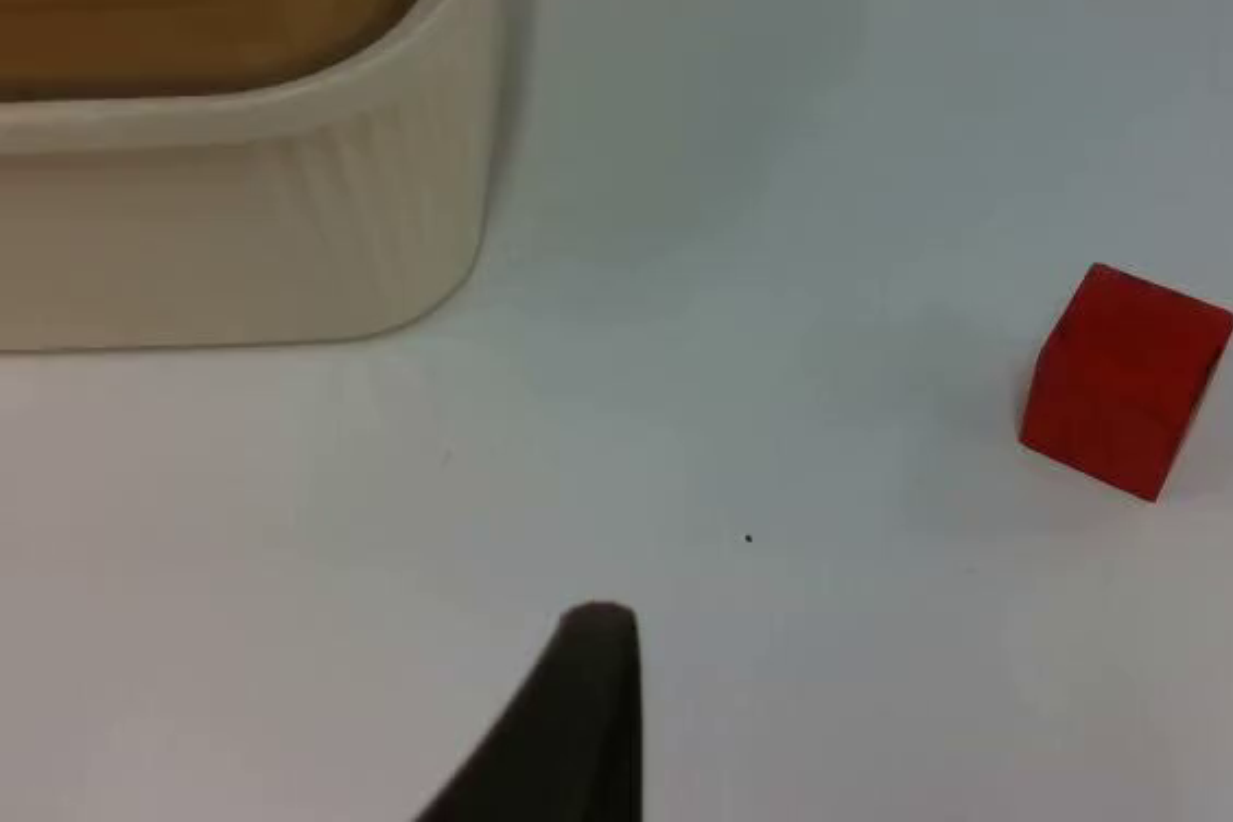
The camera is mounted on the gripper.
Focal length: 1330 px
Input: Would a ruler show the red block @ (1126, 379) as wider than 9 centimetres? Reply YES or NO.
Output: NO
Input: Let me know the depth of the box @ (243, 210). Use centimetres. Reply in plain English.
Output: The distance from the camera to the box @ (243, 210) is 44 centimetres.
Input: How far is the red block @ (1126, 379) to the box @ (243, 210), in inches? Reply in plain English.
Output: The direct distance between the red block @ (1126, 379) and the box @ (243, 210) works out to 11 inches.
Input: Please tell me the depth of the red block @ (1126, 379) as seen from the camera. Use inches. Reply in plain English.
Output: The red block @ (1126, 379) appears at a camera distance of 17 inches.
